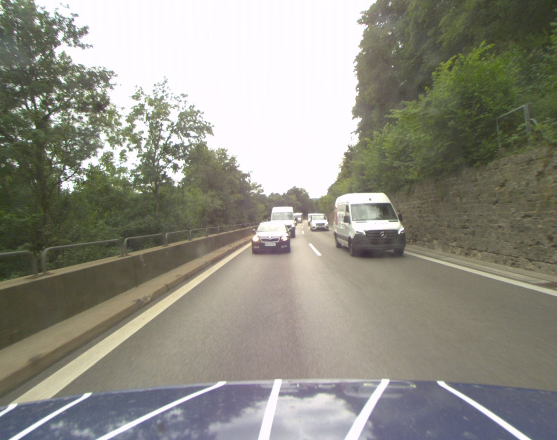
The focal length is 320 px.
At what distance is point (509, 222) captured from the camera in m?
8.84

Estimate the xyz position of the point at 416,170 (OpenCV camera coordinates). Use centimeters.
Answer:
(736, -262, 1706)

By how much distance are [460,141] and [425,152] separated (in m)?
2.42

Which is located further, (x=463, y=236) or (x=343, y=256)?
(x=343, y=256)

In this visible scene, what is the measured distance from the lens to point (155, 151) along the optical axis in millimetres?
21194

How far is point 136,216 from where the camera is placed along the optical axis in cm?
2194

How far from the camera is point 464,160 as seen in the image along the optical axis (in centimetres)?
1185

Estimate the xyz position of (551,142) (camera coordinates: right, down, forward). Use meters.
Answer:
(6.88, -1.96, 8.04)

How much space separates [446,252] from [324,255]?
4.66 metres

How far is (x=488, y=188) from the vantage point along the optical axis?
10.2 metres

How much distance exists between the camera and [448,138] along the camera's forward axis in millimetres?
12600

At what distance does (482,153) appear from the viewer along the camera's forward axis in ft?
34.1

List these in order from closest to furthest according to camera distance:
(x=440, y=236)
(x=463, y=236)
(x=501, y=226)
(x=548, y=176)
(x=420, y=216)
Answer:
1. (x=548, y=176)
2. (x=501, y=226)
3. (x=463, y=236)
4. (x=440, y=236)
5. (x=420, y=216)

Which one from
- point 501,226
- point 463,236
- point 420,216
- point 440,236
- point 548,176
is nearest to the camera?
point 548,176

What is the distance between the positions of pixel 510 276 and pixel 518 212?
179 centimetres

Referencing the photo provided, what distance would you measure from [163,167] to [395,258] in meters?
16.3

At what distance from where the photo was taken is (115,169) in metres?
35.6

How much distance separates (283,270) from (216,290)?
9.63ft

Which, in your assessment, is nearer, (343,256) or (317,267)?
(317,267)

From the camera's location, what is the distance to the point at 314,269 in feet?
33.3

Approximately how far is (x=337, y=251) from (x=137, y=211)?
14087 millimetres

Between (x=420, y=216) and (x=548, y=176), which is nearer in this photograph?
(x=548, y=176)

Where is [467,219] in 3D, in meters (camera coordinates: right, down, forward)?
(6.51, -0.02, 10.96)
